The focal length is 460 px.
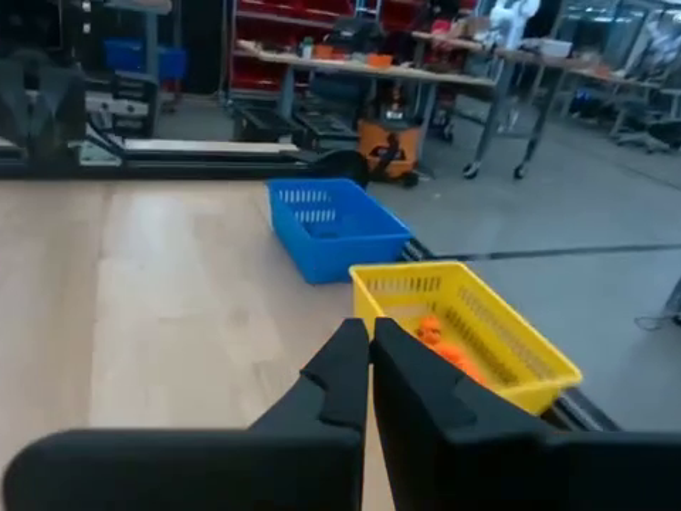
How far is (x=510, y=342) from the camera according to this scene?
0.364 metres

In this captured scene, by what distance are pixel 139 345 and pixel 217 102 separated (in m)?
4.113

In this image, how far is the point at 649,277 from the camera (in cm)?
268.0

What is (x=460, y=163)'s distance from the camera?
409.1 cm

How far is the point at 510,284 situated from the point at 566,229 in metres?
1.077

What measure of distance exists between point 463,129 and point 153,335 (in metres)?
4.745

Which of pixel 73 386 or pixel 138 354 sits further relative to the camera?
pixel 138 354

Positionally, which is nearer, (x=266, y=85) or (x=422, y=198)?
(x=422, y=198)

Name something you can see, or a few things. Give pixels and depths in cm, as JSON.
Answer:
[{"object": "yellow bin", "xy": [511, 341], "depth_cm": 36.3}]

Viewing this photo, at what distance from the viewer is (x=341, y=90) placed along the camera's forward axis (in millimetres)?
3375

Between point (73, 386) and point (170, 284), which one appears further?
point (170, 284)

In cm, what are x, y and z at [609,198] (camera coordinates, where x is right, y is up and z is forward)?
(222.2, 47.6, 388.2)

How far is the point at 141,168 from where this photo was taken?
61.3 centimetres

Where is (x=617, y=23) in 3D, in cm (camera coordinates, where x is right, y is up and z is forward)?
(250.7, 210.1, 424.2)

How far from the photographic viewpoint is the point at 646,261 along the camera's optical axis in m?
2.876

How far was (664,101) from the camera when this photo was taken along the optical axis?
15.164 feet

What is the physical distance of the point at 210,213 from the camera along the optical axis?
56.7 centimetres

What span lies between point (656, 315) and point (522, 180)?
1.895 m
